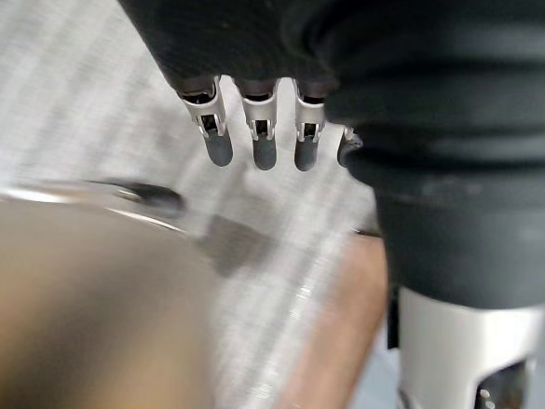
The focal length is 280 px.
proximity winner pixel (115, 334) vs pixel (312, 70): pixel (312, 70)
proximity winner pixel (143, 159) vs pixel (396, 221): pixel (396, 221)
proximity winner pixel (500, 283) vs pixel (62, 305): pixel (500, 283)
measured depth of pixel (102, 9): 512 mm
